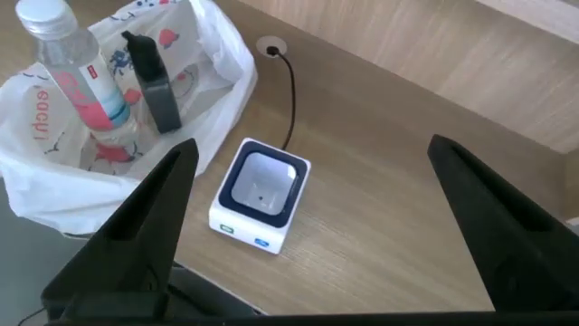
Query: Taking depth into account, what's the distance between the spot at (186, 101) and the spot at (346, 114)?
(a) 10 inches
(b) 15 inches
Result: (a)
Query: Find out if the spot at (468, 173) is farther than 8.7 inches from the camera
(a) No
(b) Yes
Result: (a)
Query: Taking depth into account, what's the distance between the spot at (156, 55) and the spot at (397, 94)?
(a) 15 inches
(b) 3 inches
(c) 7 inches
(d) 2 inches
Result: (a)
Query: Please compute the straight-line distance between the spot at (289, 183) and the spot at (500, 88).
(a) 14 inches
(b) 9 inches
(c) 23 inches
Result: (a)
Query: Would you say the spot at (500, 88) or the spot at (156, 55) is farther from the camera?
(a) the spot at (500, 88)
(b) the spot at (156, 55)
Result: (a)
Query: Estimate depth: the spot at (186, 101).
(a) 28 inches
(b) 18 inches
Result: (b)
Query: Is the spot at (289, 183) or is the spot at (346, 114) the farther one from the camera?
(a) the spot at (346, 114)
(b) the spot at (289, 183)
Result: (a)
